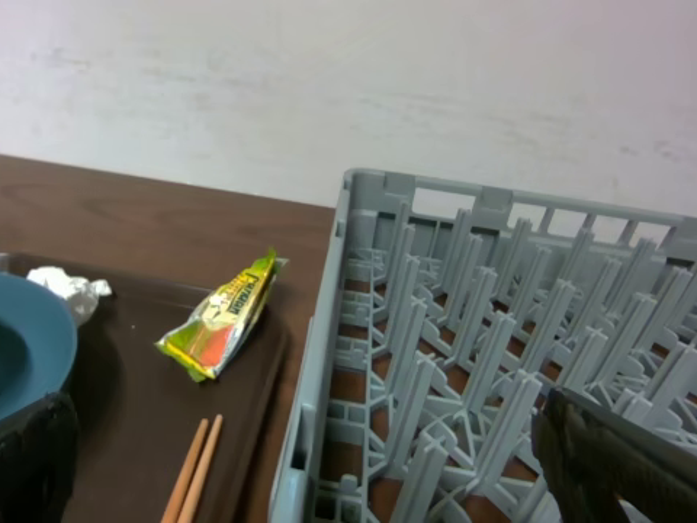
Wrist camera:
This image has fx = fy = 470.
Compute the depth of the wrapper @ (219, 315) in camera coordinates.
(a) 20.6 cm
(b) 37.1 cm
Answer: (b)
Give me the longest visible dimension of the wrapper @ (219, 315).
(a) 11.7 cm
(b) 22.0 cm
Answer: (a)
